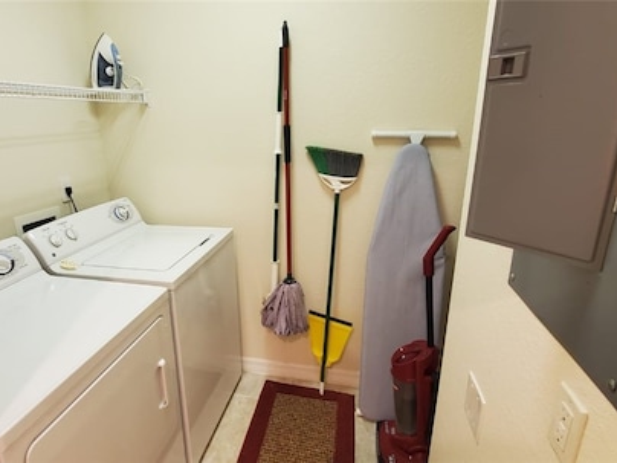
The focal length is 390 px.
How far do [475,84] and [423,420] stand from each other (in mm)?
1386

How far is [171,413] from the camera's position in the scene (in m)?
1.35

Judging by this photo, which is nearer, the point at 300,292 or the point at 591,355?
the point at 591,355

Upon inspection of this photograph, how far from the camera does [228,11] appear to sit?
1.73 m

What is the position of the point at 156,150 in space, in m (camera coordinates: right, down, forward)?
(-0.82, -0.43, 1.96)

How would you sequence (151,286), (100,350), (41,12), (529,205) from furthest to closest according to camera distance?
(41,12) > (151,286) > (100,350) > (529,205)

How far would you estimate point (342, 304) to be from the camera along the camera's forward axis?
209 cm

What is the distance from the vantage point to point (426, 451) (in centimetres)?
164

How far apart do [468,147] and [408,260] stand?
1.81 ft

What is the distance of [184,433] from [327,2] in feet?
6.21

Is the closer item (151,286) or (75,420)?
(75,420)

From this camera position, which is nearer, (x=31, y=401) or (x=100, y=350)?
(x=31, y=401)

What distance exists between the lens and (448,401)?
1198 millimetres

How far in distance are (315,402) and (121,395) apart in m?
1.26

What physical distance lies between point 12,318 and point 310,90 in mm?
1480

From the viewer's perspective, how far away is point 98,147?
1.98 m

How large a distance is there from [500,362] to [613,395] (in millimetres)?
314

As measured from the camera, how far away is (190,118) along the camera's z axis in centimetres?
189

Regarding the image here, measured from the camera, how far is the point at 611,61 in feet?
1.39

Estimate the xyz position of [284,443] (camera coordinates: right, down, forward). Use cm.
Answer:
(-12, 99, 180)

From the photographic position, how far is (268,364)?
2260mm

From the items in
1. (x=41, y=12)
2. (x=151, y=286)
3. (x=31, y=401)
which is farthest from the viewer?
(x=41, y=12)

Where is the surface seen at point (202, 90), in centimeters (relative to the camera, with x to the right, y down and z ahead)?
(-54, -69, 185)
